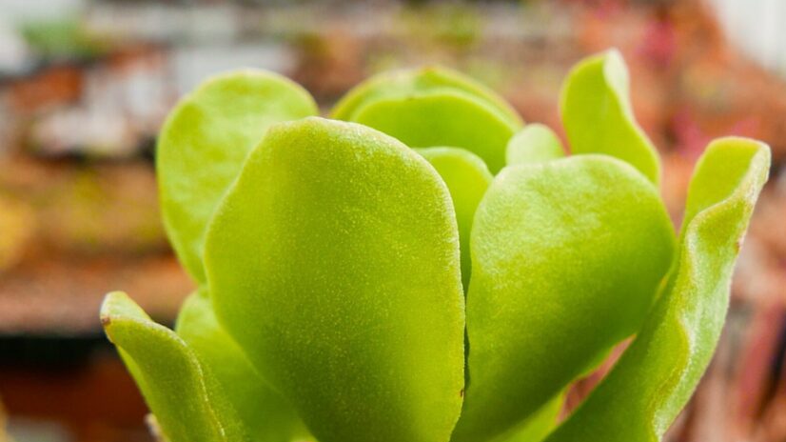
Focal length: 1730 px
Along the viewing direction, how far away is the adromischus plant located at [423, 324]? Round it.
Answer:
17cm.
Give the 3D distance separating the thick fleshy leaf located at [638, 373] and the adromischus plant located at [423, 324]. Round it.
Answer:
2cm.
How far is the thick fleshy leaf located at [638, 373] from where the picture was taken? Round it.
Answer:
17cm.
